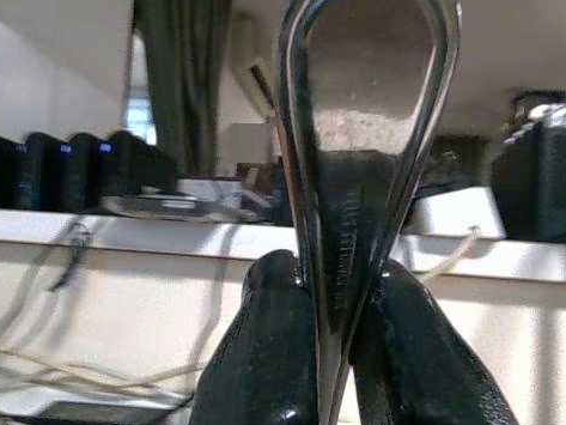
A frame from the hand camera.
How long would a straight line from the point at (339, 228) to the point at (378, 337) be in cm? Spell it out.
Two centimetres
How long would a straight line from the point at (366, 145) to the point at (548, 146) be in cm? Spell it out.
Fifty-eight centimetres
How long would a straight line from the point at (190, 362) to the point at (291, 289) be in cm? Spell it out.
Forty-eight centimetres
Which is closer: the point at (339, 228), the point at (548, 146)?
The point at (339, 228)
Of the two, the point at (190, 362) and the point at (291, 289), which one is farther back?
The point at (190, 362)
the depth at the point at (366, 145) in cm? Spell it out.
Eight centimetres
